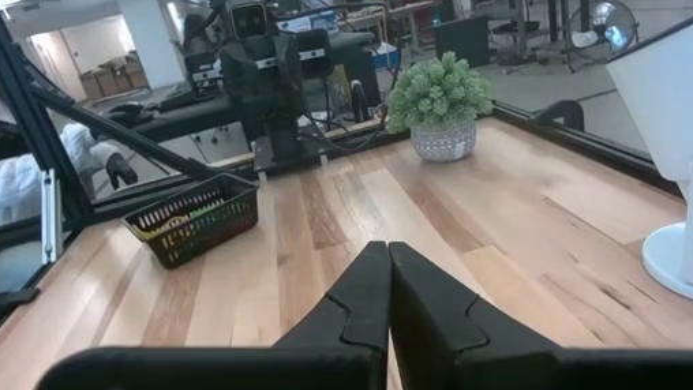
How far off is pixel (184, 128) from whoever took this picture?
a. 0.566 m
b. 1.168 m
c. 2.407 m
b.
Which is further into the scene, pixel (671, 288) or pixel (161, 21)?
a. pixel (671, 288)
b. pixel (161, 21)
b.
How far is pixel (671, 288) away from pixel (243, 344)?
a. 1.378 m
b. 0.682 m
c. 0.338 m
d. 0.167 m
c.
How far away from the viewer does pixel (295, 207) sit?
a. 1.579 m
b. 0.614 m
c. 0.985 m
b.
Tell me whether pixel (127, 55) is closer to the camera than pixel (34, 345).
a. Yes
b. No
b.
